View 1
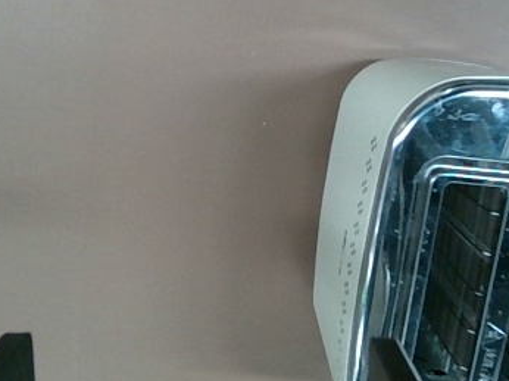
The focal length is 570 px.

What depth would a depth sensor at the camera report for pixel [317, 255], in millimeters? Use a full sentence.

Looking through the camera, pixel [317, 255] is about 490 mm away.

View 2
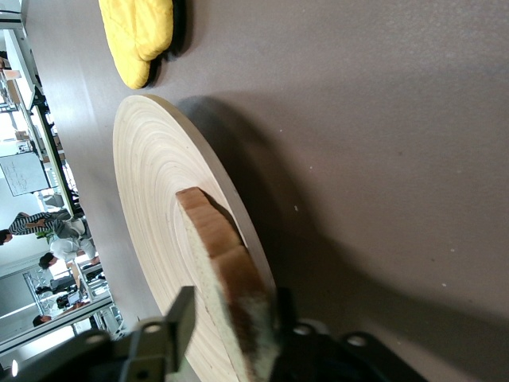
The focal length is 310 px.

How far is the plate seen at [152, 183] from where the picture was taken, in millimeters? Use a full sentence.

Looking through the camera, the plate seen at [152, 183] is about 326 mm away.

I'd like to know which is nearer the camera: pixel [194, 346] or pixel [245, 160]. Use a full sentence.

In this photo, of pixel [194, 346] and pixel [245, 160], the one closer to the camera is pixel [245, 160].

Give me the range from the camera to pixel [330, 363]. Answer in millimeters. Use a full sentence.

The camera sees pixel [330, 363] at a depth of 104 mm.

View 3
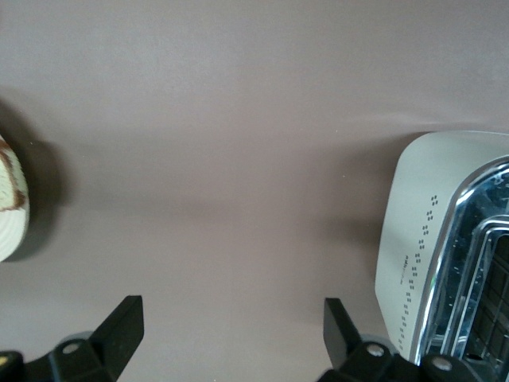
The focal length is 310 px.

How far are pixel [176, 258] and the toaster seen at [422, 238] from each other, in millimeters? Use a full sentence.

As the crow flies, pixel [176, 258] to the toaster seen at [422, 238] is 348 mm.

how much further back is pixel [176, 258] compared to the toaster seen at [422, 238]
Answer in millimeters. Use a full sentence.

Subtracting the depth of the toaster seen at [422, 238] from that of pixel [176, 258] gives 218 mm.

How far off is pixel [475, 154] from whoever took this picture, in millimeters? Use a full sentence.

From the lens, pixel [475, 154] is about 233 mm away.

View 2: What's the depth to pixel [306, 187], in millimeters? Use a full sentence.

The range from the camera to pixel [306, 187] is 173 mm.

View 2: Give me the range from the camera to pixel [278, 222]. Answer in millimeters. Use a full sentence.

The camera sees pixel [278, 222] at a depth of 204 mm.

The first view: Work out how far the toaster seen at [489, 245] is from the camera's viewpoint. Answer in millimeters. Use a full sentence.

The toaster seen at [489, 245] has a depth from the camera of 325 mm.

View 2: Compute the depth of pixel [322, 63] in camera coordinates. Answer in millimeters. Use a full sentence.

Looking through the camera, pixel [322, 63] is about 142 mm away.

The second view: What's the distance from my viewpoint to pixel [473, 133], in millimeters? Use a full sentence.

The depth at pixel [473, 133] is 103 mm.

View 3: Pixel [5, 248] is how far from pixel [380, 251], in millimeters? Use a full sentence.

Between pixel [380, 251] and pixel [5, 248], the distance is 572 mm.

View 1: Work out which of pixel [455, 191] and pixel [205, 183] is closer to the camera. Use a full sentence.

Of pixel [455, 191] and pixel [205, 183], the shallower in depth is pixel [455, 191].

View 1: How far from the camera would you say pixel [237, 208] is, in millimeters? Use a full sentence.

Along the camera's viewing axis, pixel [237, 208] is 496 mm out.

